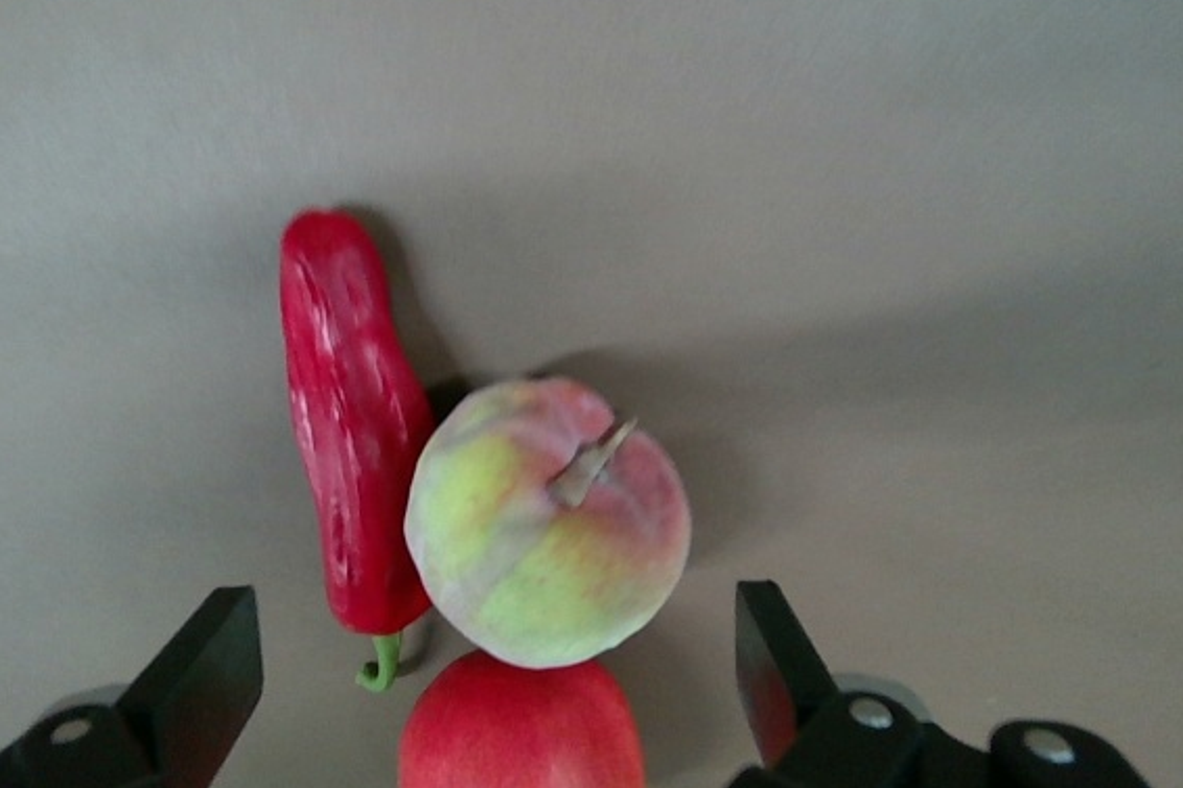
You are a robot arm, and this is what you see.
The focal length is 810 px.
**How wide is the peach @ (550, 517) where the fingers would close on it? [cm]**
That'd be about 7.8 cm.

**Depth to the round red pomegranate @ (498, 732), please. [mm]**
About 240 mm.

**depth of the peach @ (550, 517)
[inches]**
Its depth is about 8.3 in.

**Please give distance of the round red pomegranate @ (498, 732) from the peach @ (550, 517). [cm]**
About 7.9 cm, straight-line.

